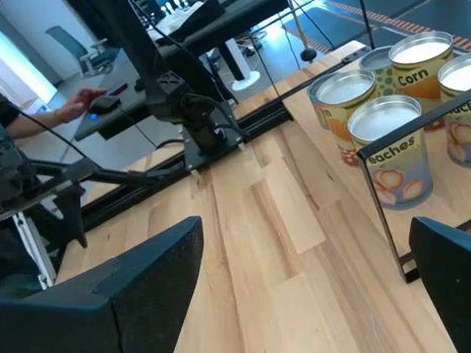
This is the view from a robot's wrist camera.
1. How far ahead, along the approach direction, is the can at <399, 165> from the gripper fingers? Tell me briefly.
Approx. 0.195 metres.
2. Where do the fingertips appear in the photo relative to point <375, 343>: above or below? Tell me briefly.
In the photo, the fingertips are above point <375, 343>.
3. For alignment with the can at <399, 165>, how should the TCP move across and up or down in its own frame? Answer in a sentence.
It's 0.101 metres to the right and 0.046 metres down.
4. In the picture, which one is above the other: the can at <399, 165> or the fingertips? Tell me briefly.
The can at <399, 165> appears above the fingertips in the picture.
